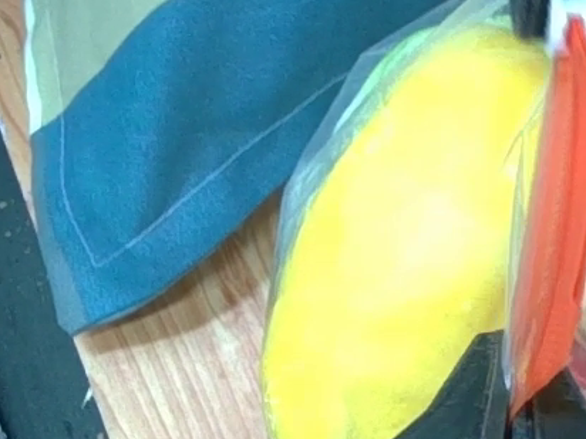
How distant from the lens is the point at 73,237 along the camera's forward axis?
1.174ft

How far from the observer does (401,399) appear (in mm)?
178

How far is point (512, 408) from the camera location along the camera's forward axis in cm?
10.9

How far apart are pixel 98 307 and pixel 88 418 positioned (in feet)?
0.150

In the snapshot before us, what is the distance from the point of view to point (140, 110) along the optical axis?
331 millimetres

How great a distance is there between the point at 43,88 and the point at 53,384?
11.3cm

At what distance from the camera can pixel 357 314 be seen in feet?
0.606

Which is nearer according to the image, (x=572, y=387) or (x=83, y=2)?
(x=572, y=387)

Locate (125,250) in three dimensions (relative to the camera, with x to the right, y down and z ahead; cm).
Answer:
(-5.6, 1.1, 34.5)

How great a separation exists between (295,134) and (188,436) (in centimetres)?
11.8

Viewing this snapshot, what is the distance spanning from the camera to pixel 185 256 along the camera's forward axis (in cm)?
34.5

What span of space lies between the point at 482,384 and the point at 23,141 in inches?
12.82

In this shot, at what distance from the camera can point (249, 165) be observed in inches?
13.68

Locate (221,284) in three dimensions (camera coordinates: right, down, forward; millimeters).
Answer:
(-26, 26, 374)

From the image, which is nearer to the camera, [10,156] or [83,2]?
[83,2]

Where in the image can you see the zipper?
(556, 213)

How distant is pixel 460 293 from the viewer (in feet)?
0.568

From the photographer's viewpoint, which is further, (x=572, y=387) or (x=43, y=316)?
(x=43, y=316)
